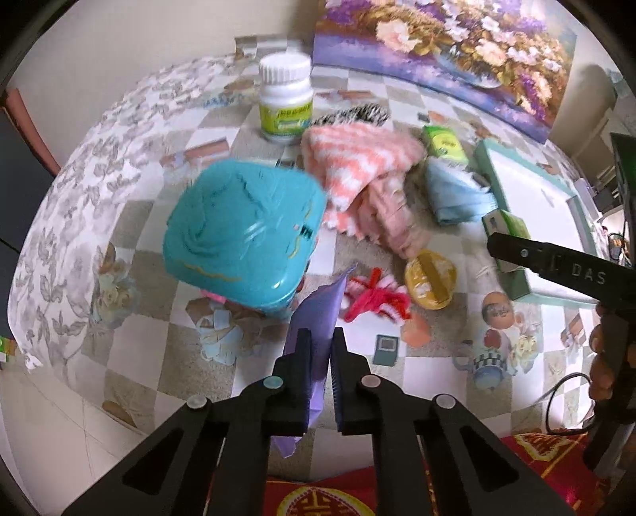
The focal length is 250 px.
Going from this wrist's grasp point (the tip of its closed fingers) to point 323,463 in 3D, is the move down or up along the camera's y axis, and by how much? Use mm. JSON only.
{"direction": "down", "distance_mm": 113}

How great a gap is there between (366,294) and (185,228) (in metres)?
0.130

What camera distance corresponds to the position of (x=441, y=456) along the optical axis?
0.044 m

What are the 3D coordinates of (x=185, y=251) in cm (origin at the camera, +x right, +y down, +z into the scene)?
(-6.7, -1.1, 11.1)

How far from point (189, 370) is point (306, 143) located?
0.770 feet

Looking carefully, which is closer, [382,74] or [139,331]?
[139,331]

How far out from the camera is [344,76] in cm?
33.5

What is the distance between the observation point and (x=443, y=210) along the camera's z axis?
216 mm

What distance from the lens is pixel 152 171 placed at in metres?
0.238

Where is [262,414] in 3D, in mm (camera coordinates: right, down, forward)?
(-15, 39, 58)

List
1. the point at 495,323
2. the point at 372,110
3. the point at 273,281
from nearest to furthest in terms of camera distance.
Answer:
1. the point at 273,281
2. the point at 495,323
3. the point at 372,110

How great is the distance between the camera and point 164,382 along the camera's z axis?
162 millimetres

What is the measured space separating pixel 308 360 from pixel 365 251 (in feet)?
0.470

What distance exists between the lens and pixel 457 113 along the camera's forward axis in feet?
1.061

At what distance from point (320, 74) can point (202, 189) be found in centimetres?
38.0

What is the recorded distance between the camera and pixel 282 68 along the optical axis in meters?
0.162

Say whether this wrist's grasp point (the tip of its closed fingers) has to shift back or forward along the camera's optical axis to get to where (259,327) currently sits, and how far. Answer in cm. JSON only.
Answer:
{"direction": "forward", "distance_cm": 5.5}

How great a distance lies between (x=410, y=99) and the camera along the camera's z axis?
31.9 cm

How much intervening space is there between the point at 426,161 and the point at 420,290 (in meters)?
0.154

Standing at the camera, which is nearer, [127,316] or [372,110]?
[127,316]

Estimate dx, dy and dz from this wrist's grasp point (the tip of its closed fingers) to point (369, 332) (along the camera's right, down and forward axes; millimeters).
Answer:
(43, 14, 59)

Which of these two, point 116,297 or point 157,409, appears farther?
point 116,297

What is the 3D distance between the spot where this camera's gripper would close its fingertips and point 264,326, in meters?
0.070

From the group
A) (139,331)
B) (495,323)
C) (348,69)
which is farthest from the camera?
(348,69)

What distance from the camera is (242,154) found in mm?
249

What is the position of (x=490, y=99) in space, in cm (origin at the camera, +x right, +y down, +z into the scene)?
(37.7, -37.6, 32.3)

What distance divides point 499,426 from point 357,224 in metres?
0.255
